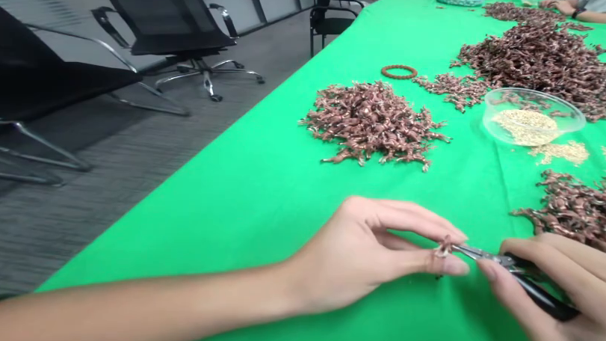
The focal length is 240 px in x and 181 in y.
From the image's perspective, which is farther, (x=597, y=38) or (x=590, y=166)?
(x=597, y=38)

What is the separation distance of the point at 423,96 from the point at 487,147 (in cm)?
18.6

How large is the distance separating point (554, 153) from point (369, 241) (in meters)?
0.324

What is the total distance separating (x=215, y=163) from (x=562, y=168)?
1.497 feet

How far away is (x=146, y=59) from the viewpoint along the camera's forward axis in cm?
161.3

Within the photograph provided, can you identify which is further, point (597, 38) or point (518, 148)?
point (597, 38)

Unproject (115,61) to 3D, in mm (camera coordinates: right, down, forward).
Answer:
(-855, -717, 1419)

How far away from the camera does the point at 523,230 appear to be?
204mm

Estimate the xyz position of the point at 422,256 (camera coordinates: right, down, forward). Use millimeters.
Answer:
(85, 83, 172)

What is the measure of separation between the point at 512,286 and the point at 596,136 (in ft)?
1.258

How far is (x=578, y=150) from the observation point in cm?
23.6

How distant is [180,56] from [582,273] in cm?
212.2

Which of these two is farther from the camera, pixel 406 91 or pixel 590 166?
pixel 406 91

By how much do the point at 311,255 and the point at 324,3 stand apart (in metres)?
2.398

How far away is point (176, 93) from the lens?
1.958 metres

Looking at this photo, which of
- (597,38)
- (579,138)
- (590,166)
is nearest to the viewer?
(590,166)

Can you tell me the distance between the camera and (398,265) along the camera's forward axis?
16.7cm

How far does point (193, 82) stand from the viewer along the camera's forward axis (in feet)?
6.492

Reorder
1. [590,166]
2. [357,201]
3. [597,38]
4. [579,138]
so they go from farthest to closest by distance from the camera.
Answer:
[597,38] → [579,138] → [590,166] → [357,201]

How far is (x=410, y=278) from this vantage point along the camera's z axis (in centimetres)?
20.5

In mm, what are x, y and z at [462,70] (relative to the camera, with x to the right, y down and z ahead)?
(360, -309, 433)

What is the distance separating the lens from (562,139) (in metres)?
0.257

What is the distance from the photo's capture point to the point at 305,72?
0.507 m
